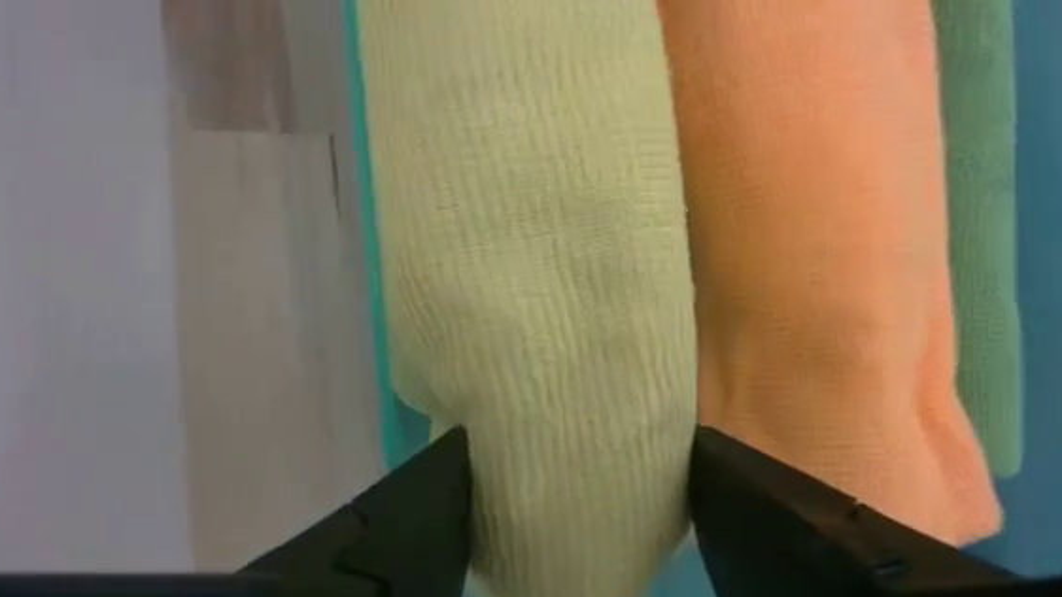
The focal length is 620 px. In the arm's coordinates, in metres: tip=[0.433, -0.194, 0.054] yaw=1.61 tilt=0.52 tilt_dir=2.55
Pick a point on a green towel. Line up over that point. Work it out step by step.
Green towel: pixel (976, 29)
Spot straight below the gripper: (581, 446)
Gap right in the picture ≈ 0.114 m
Gap up in the picture ≈ 0.101 m
Picture right, in the arm's axes = (cos(yaw), sin(yaw)) = (cos(1.61), sin(1.61)) = (-0.039, 0.999)
Picture up, in the arm's axes = (-sin(yaw), cos(yaw)) = (-0.999, -0.039)
Move = gap right × picture right + gap up × picture up = 0.114 × (-0.039, 0.999) + 0.101 × (-0.999, -0.039) = (-0.105, 0.110) m
New position = tip + move = (0.433, -0.194) + (-0.105, 0.110) = (0.328, -0.084) m
Distance to move = √((-0.105)² + 0.110²) = 0.152 m
Lined up already (within 0.02 m)? 0.152 ≥ 0.02, so no
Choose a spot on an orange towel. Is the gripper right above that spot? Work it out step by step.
Orange towel: pixel (807, 87)
Spot straight below the gripper: (581, 446)
Gap right in the picture ≈ 0.057 m
Gap up in the picture ≈ 0.076 m
Picture right, in the arm's axes = (cos(yaw), sin(yaw)) = (cos(1.61), sin(1.61)) = (-0.039, 0.999)
Picture up, in the arm's axes = (-sin(yaw), cos(yaw)) = (-0.999, -0.039)
Move = gap right × picture right + gap up × picture up = 0.057 × (-0.039, 0.999) + 0.076 × (-0.999, -0.039) = (-0.078, 0.054) m
New position = tip + move = (0.433, -0.194) + (-0.078, 0.054) = (0.355, -0.140) m
Distance to move = √((-0.078)² + 0.054²) = 0.095 m
Lined up (within 0.02 m)? 0.095 ≥ 0.02, so no
